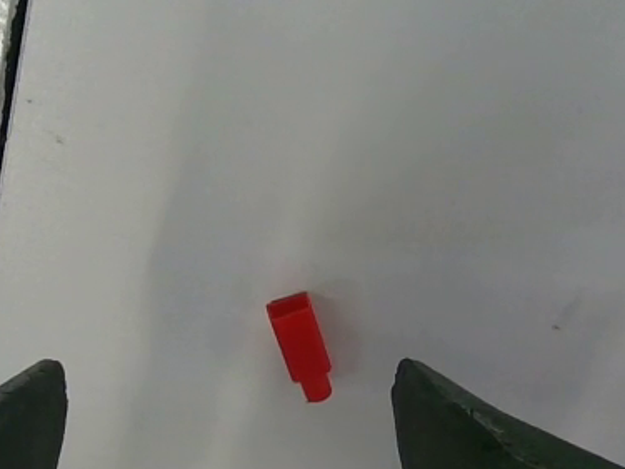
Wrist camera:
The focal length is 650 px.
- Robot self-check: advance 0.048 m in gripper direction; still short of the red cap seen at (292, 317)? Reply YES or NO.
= NO
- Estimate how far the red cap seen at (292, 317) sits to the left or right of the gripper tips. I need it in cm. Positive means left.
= -1.8
